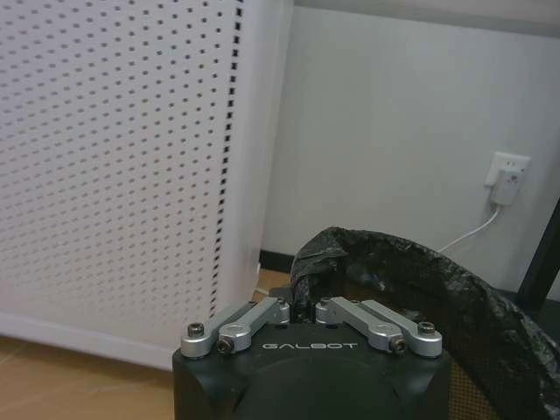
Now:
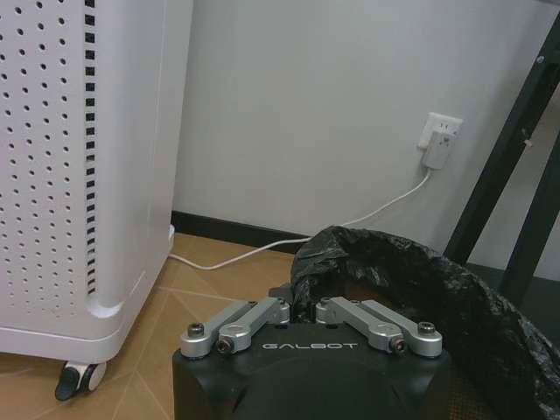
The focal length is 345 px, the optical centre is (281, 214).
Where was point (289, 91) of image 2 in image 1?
[358, 141]
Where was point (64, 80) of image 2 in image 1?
[208, 156]
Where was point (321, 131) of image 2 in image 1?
[389, 174]
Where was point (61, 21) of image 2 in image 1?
[211, 117]
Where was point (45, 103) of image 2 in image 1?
[194, 173]
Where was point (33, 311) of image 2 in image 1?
[168, 329]
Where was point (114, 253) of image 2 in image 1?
[230, 284]
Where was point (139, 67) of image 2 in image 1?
[256, 141]
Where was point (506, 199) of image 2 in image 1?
out of view
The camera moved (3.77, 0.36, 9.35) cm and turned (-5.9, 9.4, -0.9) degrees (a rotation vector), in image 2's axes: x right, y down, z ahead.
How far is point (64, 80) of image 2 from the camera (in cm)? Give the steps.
Match in image 1: (208, 156)
Lens distortion: small
Without the rotation = (208, 156) rotated by (5.9, -9.4, 0.9) degrees = (145, 113)
Parallax in x = 145 - 64 = 81 px
Pixels from centre = 145 - 281 = -136 px
Depth = (focal length × move right - pixels from centre × move ahead) / parallax = (345 × 3.77 - (-136) × 9.35) / 81 = (1300.65 - (-1271.6)) / 81 = 2572.25 / 81 = 31.8 cm
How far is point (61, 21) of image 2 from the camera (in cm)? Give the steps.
Match in image 1: (211, 117)
Lens distortion: small
Without the rotation = (211, 117) rotated by (5.9, -9.4, 0.9) degrees = (148, 70)
Parallax in x = 148 - 61 = 87 px
Pixels from centre = 148 - 281 = -133 px
Depth = (focal length × move right - pixels from centre × move ahead) / parallax = (345 × 3.77 - (-133) × 9.35) / 87 = (1300.65 - (-1243.55)) / 87 = 2544.2 / 87 = 29.2 cm
